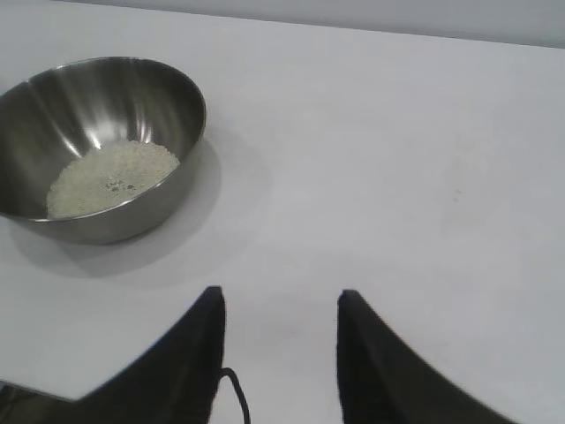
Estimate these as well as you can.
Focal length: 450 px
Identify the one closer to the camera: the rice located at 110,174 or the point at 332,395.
The point at 332,395.

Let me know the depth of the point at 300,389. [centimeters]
32.5 cm.

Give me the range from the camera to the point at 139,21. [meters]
0.667 m.

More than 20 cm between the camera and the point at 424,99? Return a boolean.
True

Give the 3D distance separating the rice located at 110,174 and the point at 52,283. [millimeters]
123 mm.

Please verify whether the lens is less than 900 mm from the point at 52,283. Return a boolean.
True

